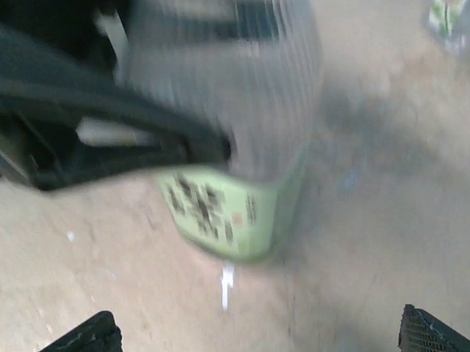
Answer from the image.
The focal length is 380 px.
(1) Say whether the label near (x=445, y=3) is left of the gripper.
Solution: No
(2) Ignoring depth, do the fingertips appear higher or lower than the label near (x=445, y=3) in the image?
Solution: The fingertips are lower in the image.
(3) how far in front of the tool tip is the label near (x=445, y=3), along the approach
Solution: The label near (x=445, y=3) is 25.5 cm ahead.
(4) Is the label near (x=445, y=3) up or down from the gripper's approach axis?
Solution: Move up.
